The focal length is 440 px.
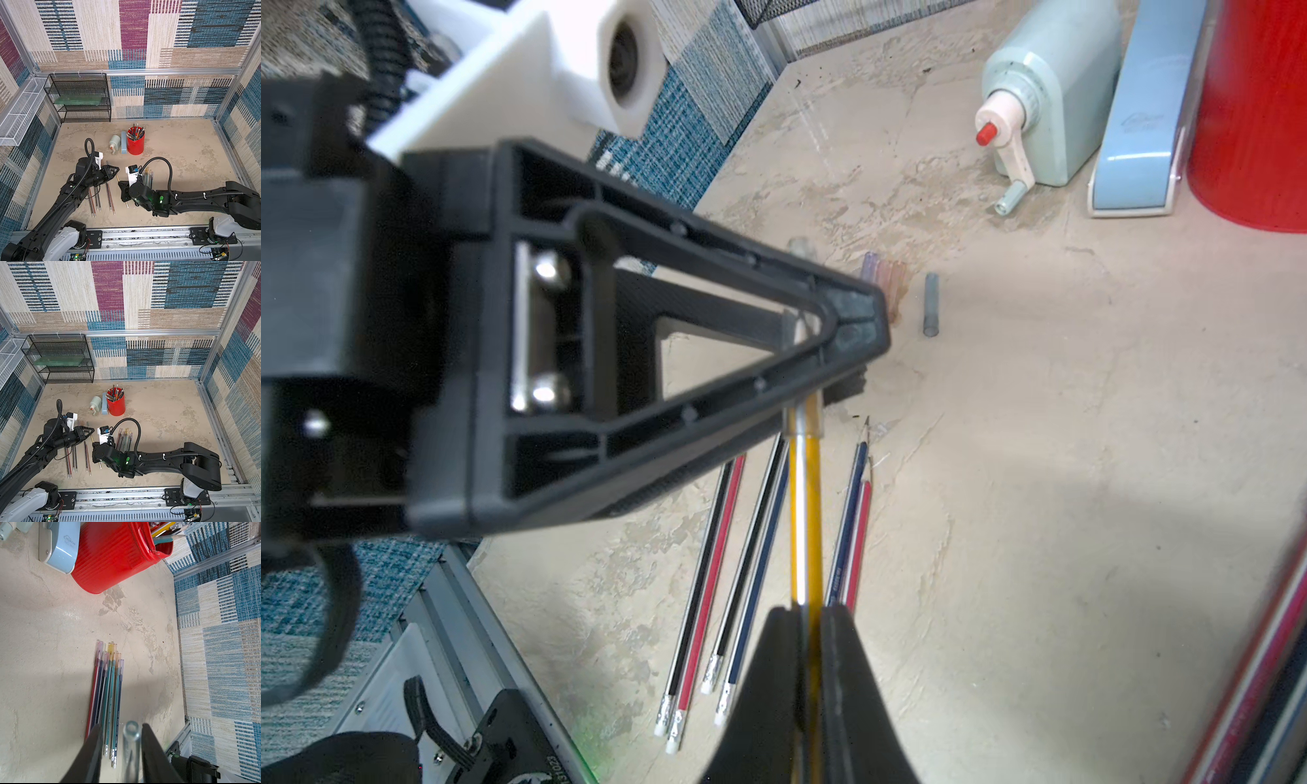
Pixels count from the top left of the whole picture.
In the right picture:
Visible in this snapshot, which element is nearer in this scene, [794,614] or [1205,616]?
[794,614]

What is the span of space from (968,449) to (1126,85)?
0.208 metres

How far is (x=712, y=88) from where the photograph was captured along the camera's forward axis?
1.987ft

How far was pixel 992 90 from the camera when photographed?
0.257 meters

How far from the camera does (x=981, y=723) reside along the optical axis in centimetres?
18.4

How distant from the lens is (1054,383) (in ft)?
0.758

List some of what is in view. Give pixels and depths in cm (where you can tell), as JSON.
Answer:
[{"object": "grey cap", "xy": [932, 305], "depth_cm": 29.4}, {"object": "clear cap", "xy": [803, 418]}, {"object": "yellow pencil", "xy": [807, 515], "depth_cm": 11.0}]

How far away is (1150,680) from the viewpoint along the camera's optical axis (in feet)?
0.531

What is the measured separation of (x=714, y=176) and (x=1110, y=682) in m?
0.649

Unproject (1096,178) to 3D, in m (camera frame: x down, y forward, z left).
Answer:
(-0.111, 0.235, -0.174)

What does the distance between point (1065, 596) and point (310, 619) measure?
2.009 feet

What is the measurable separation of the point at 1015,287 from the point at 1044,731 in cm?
21.6

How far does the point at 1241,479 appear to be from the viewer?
0.567 feet

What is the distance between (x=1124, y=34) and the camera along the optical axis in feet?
0.987

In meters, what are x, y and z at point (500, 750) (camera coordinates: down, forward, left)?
(0.222, 0.304, 0.186)

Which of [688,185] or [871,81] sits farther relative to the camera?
[688,185]

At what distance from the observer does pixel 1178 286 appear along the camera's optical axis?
220mm

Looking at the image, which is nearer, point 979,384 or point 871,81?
point 979,384
